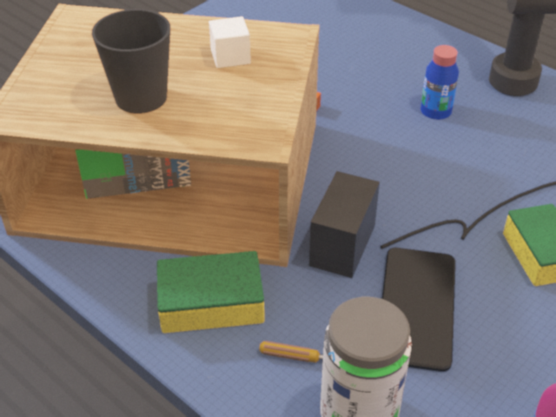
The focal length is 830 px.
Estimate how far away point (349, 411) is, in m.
0.734
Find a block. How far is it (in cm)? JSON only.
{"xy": [343, 224], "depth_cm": 88.3}
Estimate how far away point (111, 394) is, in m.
1.920
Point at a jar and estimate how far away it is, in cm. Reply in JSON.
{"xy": [365, 360], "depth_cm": 68.2}
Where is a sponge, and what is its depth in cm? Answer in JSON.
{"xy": [534, 241], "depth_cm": 91.1}
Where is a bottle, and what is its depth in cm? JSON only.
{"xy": [440, 83], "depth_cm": 108.9}
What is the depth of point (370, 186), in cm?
92.7
